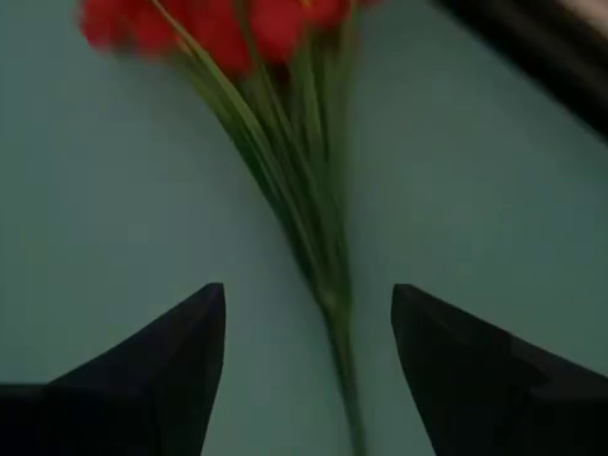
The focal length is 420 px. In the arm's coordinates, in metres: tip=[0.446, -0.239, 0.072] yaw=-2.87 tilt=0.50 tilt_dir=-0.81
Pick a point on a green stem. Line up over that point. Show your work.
Green stem: at (336, 332)
Going straight down, the gripper lands at: (337, 287)
Gap right in the picture ≈ -0.001 m
Gap up in the picture ≈ -0.018 m
Picture right, in the arm's axes = (cos(yaw), sin(yaw)) = (cos(-2.87), sin(-2.87)) = (-0.963, -0.268)
Picture up, in the arm's axes = (-sin(yaw), cos(yaw)) = (0.268, -0.963)
Move = gap right × picture right + gap up × picture up = -0.001 × (-0.963, -0.268) + (-0.018) × (0.268, -0.963) = (-0.004, 0.018) m
Goal = tip + move = (0.446, -0.239) + (-0.004, 0.018) = (0.442, -0.221) m
Distance to move = √((-0.004)² + 0.018²) = 0.018 m
Lined up to begin with (within 0.02 m)? 0.018 < 0.02, so yes
